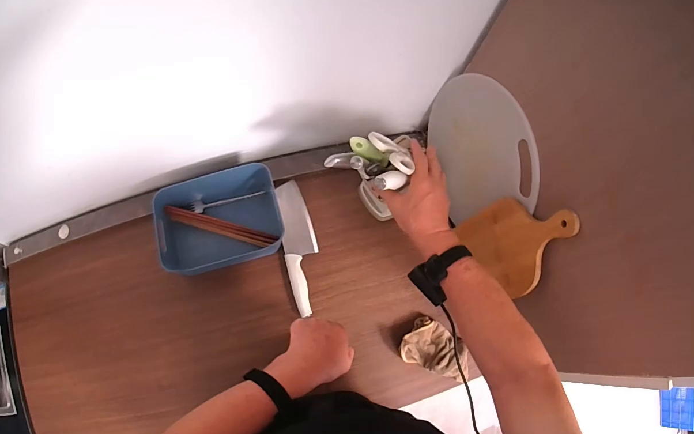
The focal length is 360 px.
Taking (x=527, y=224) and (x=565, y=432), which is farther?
(x=527, y=224)

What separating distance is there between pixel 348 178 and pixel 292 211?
0.14 meters

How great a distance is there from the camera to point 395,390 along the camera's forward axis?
641 millimetres

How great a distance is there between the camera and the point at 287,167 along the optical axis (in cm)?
73.7

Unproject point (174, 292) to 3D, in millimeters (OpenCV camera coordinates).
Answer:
(-350, 145, 648)

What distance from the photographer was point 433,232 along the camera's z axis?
0.50 m

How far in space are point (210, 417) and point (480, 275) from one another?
377 mm

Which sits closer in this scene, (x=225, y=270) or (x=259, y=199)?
(x=225, y=270)

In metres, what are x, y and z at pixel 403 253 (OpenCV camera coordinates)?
(0.120, 0.077, 0.745)

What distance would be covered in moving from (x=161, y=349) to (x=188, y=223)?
0.27 m

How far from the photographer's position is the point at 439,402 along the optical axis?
4.436 feet

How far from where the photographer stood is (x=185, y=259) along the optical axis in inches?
25.59

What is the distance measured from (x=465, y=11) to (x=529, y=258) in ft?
1.48

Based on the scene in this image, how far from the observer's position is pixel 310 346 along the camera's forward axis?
1.417 feet

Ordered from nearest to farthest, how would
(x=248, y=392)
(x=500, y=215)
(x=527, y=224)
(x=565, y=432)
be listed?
(x=565, y=432) → (x=248, y=392) → (x=527, y=224) → (x=500, y=215)

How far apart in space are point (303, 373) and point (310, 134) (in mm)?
507

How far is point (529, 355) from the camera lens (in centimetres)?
35.7

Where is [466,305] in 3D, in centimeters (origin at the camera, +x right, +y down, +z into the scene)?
(15.7, 11.3, 43.8)

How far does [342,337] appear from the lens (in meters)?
0.47

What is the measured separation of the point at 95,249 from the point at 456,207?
0.81m

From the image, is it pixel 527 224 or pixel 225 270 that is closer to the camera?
pixel 527 224

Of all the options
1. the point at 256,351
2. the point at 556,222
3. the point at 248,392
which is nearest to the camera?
the point at 248,392

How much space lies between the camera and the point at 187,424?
1.017 ft
